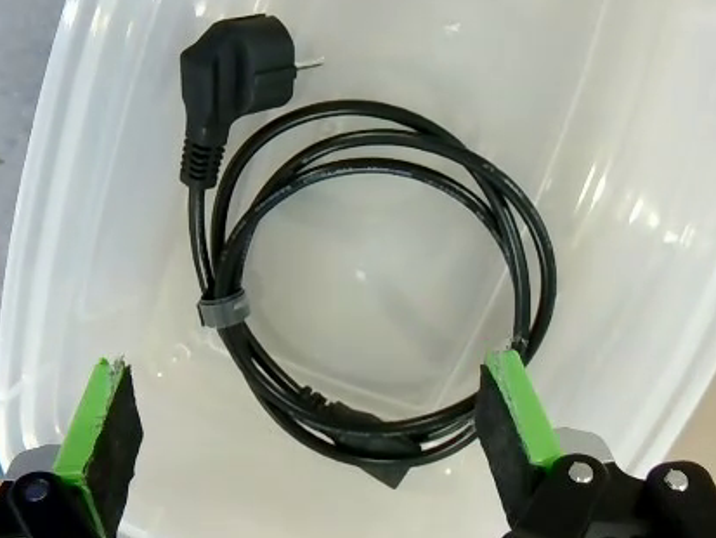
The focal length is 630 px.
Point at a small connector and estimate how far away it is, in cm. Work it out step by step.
Position in the image: (238, 72)
Edges: (184, 101), (288, 101)
Size in the image = 288 - 184 = 104 px
Real size ~ 3.9 cm
Distance from the camera = focal length * real size / size in the image = 630 * 3.9 / 104 = 23.6 cm
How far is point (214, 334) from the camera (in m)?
0.292
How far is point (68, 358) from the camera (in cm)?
22.1
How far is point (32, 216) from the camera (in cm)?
17.9
